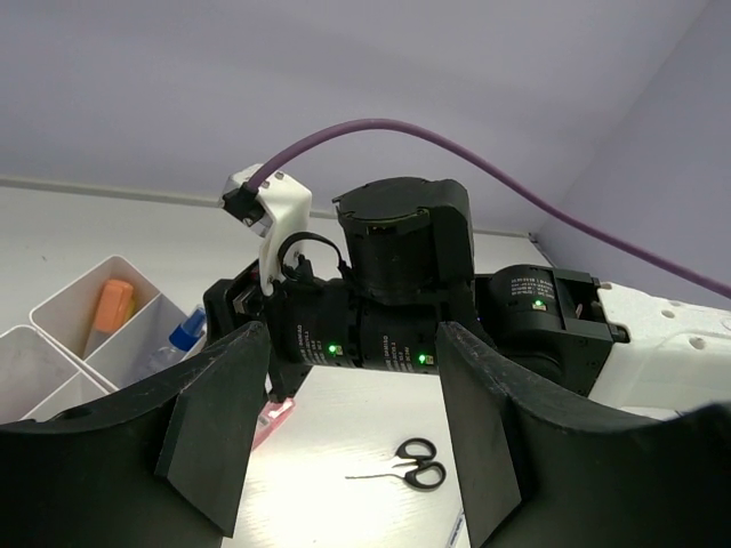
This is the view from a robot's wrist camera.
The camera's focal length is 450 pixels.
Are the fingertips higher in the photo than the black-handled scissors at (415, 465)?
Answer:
Yes.
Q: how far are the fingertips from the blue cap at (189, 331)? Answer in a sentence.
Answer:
The blue cap at (189, 331) is located 11.5 inches from the end effector's fingertips.
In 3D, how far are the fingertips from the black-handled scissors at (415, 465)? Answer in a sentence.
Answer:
The black-handled scissors at (415, 465) lies roughly 15.7 inches from the fingertips.
